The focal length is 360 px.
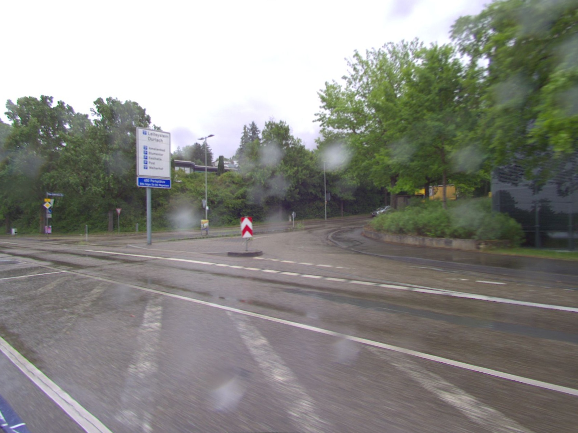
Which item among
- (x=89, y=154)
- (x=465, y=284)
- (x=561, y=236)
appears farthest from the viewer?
(x=89, y=154)

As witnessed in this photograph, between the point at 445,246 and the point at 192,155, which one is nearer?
the point at 445,246

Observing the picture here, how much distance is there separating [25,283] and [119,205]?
41121 mm

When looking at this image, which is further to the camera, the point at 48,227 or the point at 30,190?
the point at 48,227

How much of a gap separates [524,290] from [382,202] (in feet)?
193

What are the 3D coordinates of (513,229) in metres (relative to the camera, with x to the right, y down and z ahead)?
(8.89, 0.51, 14.71)

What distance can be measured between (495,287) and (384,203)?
5675 centimetres

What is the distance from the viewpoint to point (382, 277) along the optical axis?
870cm

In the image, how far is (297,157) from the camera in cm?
5031

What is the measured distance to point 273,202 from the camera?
49.8m

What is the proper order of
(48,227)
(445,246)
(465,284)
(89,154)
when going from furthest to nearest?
(48,227) > (89,154) > (445,246) > (465,284)

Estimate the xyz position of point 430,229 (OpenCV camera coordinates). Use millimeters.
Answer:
(6298, 580, 16425)

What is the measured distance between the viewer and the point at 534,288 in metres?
7.22

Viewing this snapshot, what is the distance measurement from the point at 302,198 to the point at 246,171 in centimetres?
929

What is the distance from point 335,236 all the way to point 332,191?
2865 cm

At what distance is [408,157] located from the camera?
17.6m

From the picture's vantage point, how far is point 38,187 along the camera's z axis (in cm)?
4439

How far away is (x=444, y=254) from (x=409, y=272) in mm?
4529

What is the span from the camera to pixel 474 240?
550 inches

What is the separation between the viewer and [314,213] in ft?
175

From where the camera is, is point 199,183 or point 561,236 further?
point 199,183

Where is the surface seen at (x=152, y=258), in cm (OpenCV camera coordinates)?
(-537, 160, 1395)

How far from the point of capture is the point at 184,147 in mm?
19478
